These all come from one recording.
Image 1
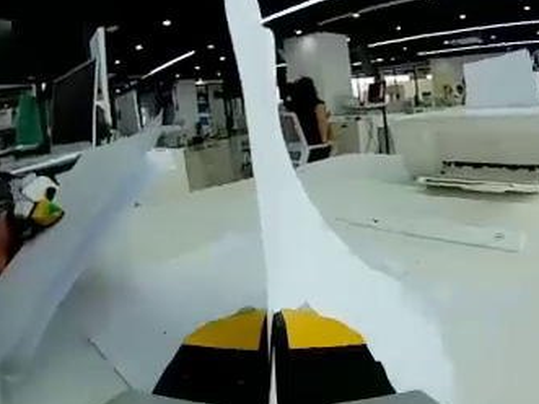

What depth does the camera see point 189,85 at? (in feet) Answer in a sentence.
Its depth is about 16.7ft.
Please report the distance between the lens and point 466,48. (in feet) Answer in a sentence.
The depth is 15.4ft.
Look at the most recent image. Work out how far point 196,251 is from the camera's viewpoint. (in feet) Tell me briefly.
Approximately 1.6ft.
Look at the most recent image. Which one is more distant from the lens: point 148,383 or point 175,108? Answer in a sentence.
The farther one is point 175,108.
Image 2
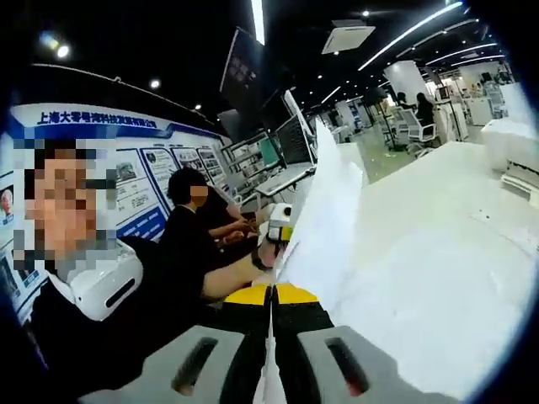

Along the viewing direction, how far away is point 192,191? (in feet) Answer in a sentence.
It's 3.2ft away.
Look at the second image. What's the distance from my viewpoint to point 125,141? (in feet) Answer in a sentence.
It's roughly 4.7ft from the lens.
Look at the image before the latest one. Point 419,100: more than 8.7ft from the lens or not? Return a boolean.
True
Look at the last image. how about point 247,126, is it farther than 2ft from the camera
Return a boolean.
True
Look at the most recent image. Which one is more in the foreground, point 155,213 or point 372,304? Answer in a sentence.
Point 372,304 is nearer.
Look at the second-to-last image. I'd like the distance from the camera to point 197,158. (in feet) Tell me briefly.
Close to 16.9ft.
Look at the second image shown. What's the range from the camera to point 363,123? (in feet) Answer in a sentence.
It's roughly 14.3ft from the lens.
